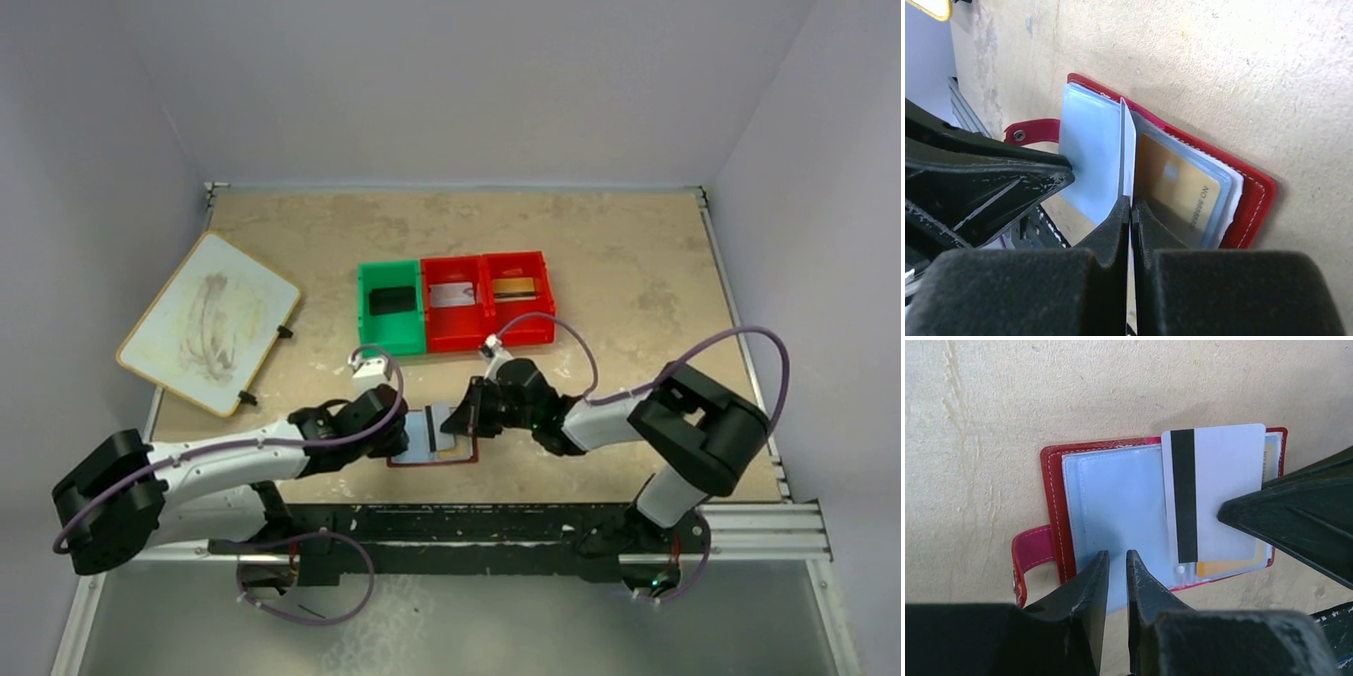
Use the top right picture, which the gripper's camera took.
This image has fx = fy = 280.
The gold card at <1174, 185> has a depth from the camera of 0.128m.
Measured from the camera, the point at <1231, 13> is 0.105m away.
The distance between the lens and the point at <1034, 68> is 0.250m.
The camera is separated from the point at <1152, 179> by 0.142m.
The camera depth at the point at <961, 122> is 0.546m.
